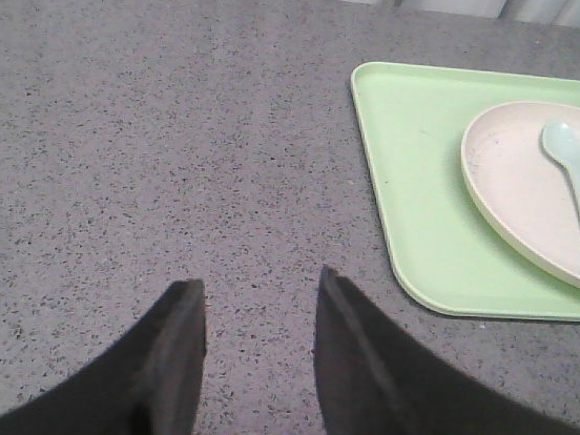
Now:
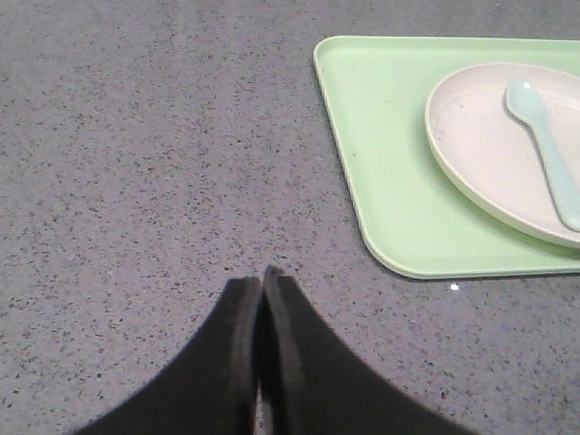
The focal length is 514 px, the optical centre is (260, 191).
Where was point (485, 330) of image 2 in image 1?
[511, 372]
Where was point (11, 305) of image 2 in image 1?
[42, 303]
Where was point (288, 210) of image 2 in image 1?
[318, 232]
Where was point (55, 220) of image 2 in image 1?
[89, 222]
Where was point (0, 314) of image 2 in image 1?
[31, 311]
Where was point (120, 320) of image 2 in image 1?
hidden
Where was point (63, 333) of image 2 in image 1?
[91, 336]
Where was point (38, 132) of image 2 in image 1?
[78, 134]
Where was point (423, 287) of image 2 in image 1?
[450, 323]
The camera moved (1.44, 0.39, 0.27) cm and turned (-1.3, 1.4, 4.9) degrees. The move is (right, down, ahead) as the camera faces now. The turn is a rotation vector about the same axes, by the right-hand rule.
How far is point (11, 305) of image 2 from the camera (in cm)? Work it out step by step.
Match in image 1: (42, 303)
Lens distortion: small
With the camera's turn undone = (42, 303) rotated by (1.3, -1.4, -4.9) degrees = (38, 311)
Parallax in x = 38 − 11 = 27 px
Pixels from centre = 38 − 260 = -222 px
Depth = (focal length × move right − pixels from centre × move ahead) ÷ parallax = (514 × 1.44 − (-222) × 0.27) ÷ 27 = (740.16 − (-59.94)) ÷ 27 = 800.1 ÷ 27 = 29.6 cm
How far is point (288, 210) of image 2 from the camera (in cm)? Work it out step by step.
Match in image 1: (318, 232)
Lens distortion: small
With the camera's turn undone = (318, 232) rotated by (1.3, -1.4, -4.9) degrees = (308, 216)
Parallax in x = 308 − 288 = 20 px
Pixels from centre = 308 − 260 = 48 px
Depth = (focal length × move right − pixels from centre × move ahead) ÷ parallax = (514 × 1.44 − 48 × 0.27) ÷ 20 = (740.16 − 12.96) ÷ 20 = 727.2 ÷ 20 = 36.4 cm
